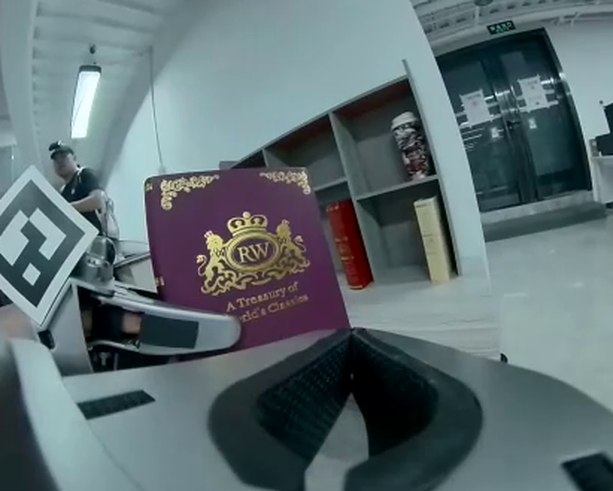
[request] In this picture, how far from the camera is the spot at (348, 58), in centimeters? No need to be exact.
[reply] About 63 cm
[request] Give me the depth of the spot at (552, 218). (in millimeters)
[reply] About 1756 mm
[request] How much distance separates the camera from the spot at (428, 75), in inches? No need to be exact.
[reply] About 20 in
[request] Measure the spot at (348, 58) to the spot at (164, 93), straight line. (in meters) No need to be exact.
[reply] About 1.55 m
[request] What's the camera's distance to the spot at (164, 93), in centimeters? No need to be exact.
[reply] About 142 cm
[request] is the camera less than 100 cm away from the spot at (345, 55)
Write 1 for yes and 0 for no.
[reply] 1
